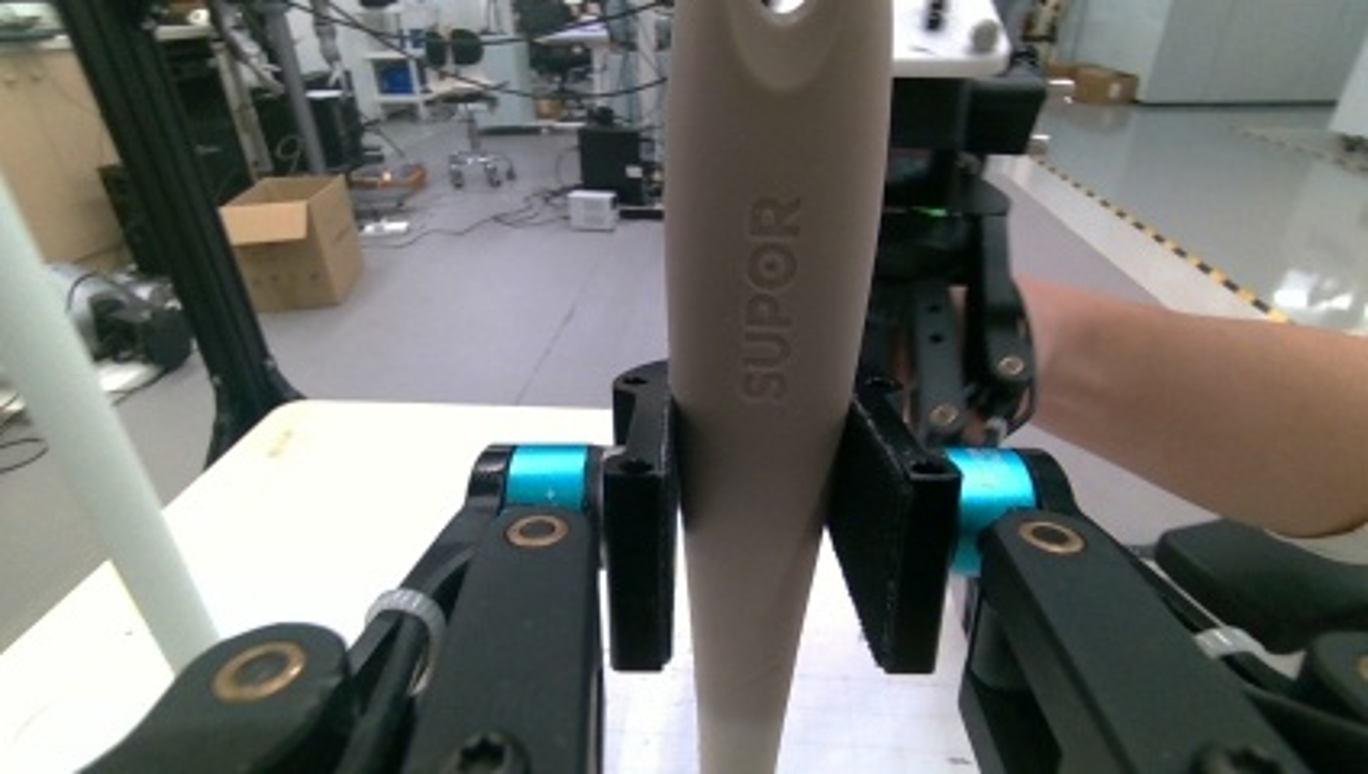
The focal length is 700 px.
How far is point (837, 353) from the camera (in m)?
0.084
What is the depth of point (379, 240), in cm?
303.7
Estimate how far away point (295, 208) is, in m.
2.240
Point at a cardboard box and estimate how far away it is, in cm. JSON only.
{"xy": [288, 220], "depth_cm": 224.1}
